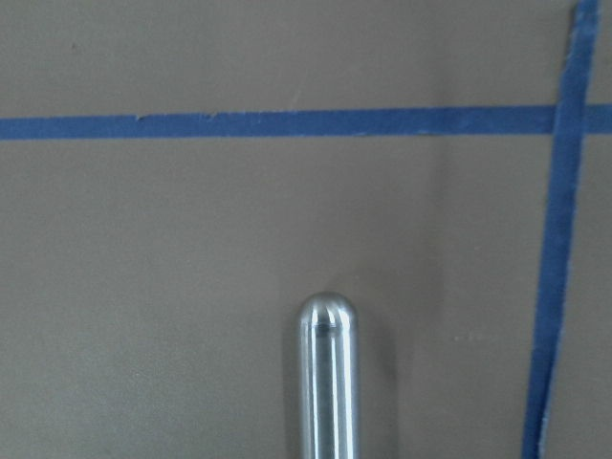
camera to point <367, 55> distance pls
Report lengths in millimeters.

Approx. 164 mm.

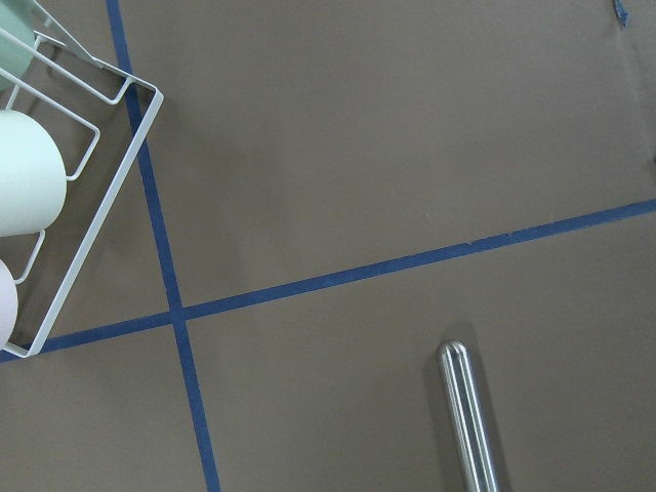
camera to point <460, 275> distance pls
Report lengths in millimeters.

Approx. 373 mm.

